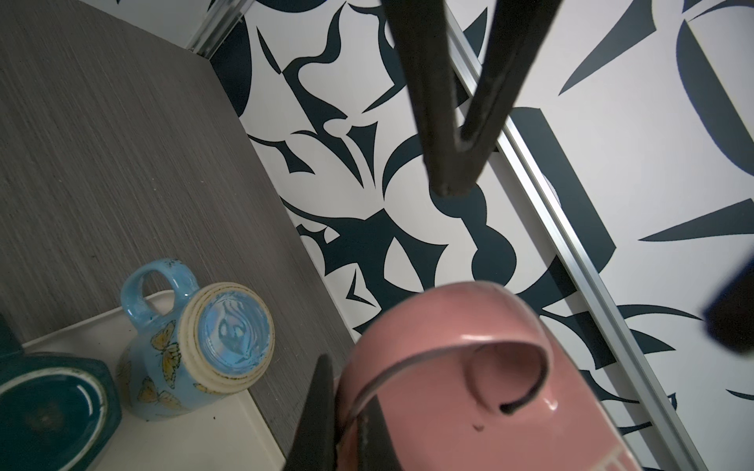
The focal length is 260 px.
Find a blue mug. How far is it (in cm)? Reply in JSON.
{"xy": [197, 355], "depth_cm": 18.8}
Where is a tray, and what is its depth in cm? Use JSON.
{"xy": [221, 437], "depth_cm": 27.7}
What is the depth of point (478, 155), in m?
0.081
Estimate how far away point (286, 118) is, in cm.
55.7
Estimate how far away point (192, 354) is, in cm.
18.6
